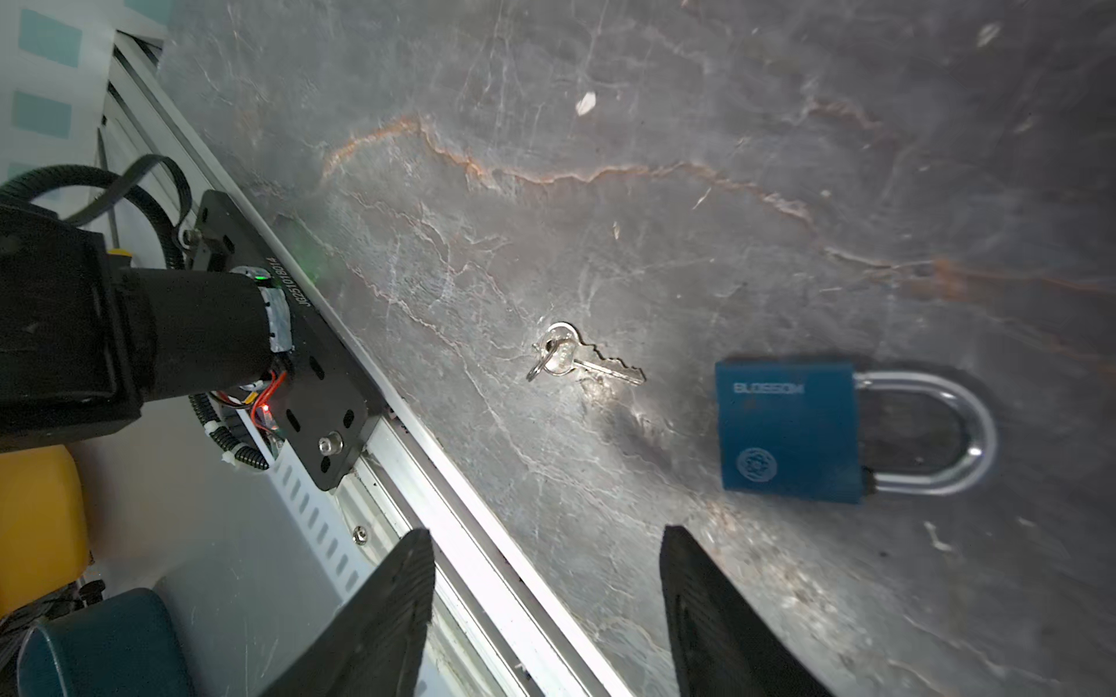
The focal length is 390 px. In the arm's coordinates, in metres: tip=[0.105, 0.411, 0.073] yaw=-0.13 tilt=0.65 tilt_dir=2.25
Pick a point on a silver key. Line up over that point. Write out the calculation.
Silver key: at (571, 354)
Going straight down, the gripper lands at: (621, 469)
Offset right in the picture ≈ -0.019 m
Offset up in the picture ≈ 0.041 m
Picture right, in the arm's axes = (cos(yaw), sin(yaw)) = (cos(-0.13), sin(-0.13)) = (0.992, -0.130)
Picture up, in the arm's axes = (-sin(yaw), cos(yaw)) = (0.130, 0.992)
Move = offset right * picture right + offset up * picture up = -0.019 * (0.992, -0.130) + 0.041 * (0.130, 0.992) = (-0.014, 0.043) m
Goal = tip + move = (0.105, 0.411) + (-0.014, 0.043) = (0.091, 0.454) m
Distance to move = sqrt((-0.014)^2 + 0.043^2) = 0.045 m
Already lined up (within 0.02 m)? 0.045 >= 0.02, so no
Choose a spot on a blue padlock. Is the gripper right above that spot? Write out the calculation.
Blue padlock: at (784, 405)
Going straight down, the gripper lands at: (621, 469)
Offset right in the picture ≈ 0.052 m
Offset up in the picture ≈ 0.031 m
Picture right, in the arm's axes = (cos(yaw), sin(yaw)) = (cos(-0.13), sin(-0.13)) = (0.992, -0.130)
Picture up, in the arm's axes = (-sin(yaw), cos(yaw)) = (0.130, 0.992)
Move = offset right * picture right + offset up * picture up = 0.052 * (0.992, -0.130) + 0.031 * (0.130, 0.992) = (0.056, 0.024) m
Goal = tip + move = (0.105, 0.411) + (0.056, 0.024) = (0.161, 0.435) m
Distance to move = sqrt(0.056^2 + 0.024^2) = 0.061 m
Lined up (within 0.02 m)? 0.061 >= 0.02, so no
